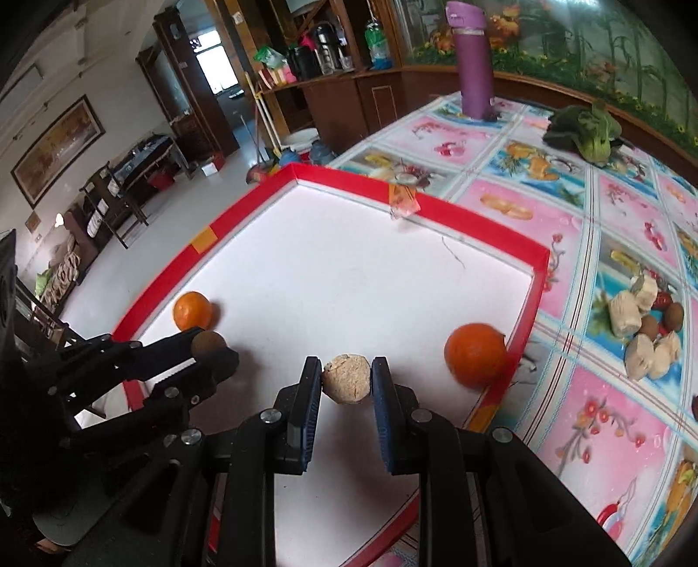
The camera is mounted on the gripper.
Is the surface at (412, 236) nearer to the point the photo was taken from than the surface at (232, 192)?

yes

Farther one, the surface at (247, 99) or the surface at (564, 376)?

the surface at (247, 99)

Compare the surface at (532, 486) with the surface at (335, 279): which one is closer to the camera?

the surface at (532, 486)

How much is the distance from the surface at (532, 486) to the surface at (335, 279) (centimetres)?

approximately 17.1 cm

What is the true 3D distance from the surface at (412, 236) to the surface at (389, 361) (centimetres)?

approximately 10.3 cm

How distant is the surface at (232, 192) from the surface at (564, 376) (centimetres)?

approximately 250.8 cm

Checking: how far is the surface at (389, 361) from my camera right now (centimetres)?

approximately 15.0 cm

